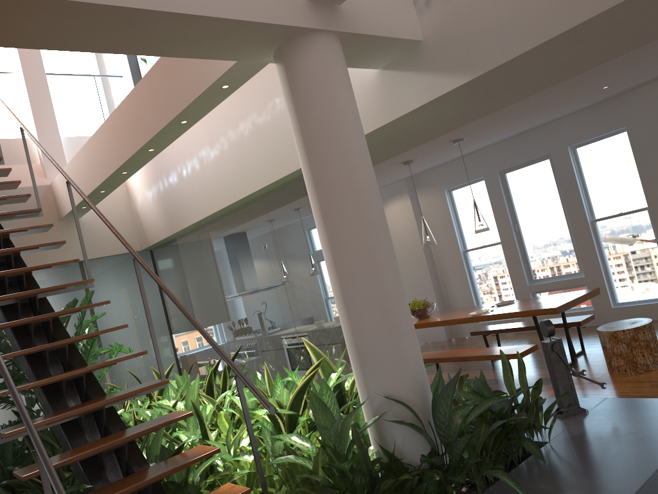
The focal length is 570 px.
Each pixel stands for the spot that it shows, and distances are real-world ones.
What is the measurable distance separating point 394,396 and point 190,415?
1.03 m

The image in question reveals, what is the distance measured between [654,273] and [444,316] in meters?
2.64

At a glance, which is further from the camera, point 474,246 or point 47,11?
point 474,246

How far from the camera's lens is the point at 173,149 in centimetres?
532

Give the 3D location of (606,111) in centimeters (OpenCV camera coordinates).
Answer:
(336, -164, 691)

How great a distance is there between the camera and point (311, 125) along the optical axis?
255 centimetres

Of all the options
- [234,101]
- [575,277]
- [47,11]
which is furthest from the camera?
[575,277]

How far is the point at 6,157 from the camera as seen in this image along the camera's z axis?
19.0 feet

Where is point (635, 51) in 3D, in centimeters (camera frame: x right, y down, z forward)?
(223, -142, 415)

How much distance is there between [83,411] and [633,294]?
663cm

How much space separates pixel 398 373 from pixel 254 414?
5.60ft

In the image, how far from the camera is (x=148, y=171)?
19.0ft

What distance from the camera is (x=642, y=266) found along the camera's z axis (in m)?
6.96

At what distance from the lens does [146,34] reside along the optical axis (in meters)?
2.20

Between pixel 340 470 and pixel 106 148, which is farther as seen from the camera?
pixel 106 148

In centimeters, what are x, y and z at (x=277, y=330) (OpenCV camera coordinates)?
(-43, 69, 475)

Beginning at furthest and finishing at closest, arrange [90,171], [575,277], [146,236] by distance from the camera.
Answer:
1. [575,277]
2. [146,236]
3. [90,171]

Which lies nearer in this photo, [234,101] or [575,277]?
[234,101]

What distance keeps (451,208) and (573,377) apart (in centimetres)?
404

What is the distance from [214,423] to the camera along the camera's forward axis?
4.18 metres

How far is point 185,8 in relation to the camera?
212 centimetres

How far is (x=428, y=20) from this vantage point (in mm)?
2963

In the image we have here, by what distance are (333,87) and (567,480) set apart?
2.02 metres
